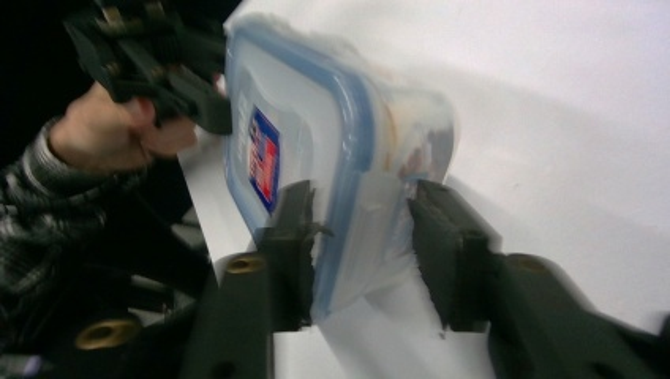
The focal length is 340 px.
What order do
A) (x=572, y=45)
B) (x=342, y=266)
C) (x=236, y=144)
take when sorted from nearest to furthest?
(x=342, y=266) < (x=572, y=45) < (x=236, y=144)

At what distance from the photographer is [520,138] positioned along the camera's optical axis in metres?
0.143

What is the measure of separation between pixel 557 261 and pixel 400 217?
2.30 inches

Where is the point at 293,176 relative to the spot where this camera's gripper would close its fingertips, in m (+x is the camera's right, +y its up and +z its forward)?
(-0.023, 0.013, 0.010)

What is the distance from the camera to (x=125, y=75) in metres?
0.182

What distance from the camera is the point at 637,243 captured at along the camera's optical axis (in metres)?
0.106

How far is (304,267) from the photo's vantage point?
0.248 ft

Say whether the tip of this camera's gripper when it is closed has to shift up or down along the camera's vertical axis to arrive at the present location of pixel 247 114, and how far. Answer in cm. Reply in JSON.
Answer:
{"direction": "up", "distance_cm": 4.5}

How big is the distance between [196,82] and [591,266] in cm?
18.3

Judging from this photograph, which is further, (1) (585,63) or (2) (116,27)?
(2) (116,27)

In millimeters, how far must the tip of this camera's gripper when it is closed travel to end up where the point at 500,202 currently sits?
62

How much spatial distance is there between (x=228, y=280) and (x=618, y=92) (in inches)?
5.94

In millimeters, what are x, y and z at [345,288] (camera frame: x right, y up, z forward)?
(4, -29, 103)

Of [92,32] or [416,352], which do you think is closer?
[416,352]

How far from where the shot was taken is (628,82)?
4.98 inches

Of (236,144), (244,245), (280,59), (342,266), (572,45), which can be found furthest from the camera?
(244,245)

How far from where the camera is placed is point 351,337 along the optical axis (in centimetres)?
15.1

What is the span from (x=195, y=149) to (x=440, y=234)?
0.299 m

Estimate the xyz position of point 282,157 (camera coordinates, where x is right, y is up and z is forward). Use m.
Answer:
(-0.020, 0.013, 0.131)

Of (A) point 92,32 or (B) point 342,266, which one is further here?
(A) point 92,32

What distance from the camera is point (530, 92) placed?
0.148m

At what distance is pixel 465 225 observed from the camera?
77mm

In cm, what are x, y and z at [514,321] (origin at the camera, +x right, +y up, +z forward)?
(3.3, -2.4, 6.1)

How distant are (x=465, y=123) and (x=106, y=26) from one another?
0.206 m

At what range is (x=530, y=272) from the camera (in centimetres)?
6.9

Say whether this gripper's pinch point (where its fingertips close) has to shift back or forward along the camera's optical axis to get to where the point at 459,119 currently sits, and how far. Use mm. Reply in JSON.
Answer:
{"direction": "forward", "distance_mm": 53}

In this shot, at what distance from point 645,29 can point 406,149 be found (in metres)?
0.116
